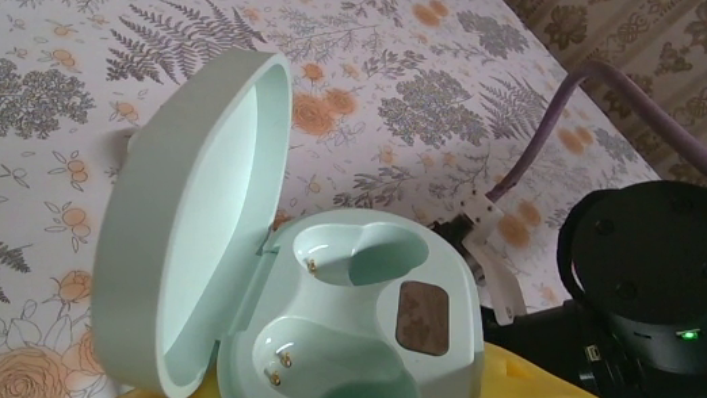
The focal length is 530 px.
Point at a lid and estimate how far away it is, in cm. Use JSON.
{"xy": [180, 276], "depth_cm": 7.9}
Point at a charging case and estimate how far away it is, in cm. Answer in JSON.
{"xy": [335, 321], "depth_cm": 8.4}
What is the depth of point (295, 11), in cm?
53.7
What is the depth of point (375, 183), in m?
0.450
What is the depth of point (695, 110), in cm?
71.5
